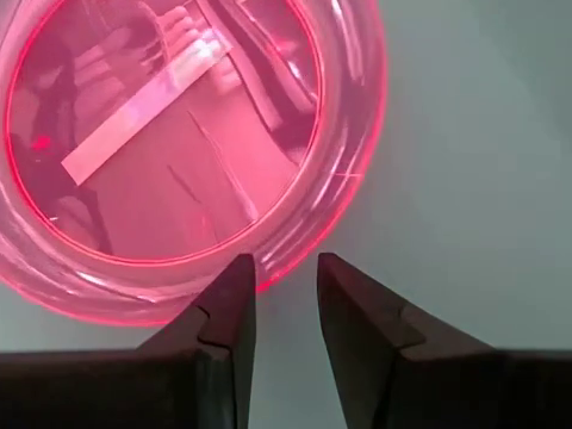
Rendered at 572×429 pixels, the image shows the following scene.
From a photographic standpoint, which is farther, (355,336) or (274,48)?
(274,48)

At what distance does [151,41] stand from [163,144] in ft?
0.130

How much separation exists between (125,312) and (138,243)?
0.080ft

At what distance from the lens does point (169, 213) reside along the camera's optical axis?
5.32 inches

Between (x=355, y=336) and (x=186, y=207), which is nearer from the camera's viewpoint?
(x=355, y=336)

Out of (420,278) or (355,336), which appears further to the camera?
(420,278)

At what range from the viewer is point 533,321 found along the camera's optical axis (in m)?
0.127

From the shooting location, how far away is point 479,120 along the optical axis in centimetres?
13.9

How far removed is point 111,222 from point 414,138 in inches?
4.36

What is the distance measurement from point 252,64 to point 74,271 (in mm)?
95

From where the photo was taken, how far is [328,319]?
9.7 cm

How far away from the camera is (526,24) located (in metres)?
0.144

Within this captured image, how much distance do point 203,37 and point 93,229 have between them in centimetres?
8.1

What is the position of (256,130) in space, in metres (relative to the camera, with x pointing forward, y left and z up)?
(0.137, 0.011, 0.029)

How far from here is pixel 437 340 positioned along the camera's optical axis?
2.52 inches

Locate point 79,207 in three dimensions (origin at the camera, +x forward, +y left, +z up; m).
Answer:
(0.136, 0.076, 0.002)

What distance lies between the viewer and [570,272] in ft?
0.421

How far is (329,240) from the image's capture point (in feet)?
0.444

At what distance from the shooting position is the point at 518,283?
129mm

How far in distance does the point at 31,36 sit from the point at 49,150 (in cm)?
4.5

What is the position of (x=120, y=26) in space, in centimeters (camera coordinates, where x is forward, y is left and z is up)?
(14.1, 6.2, 7.1)
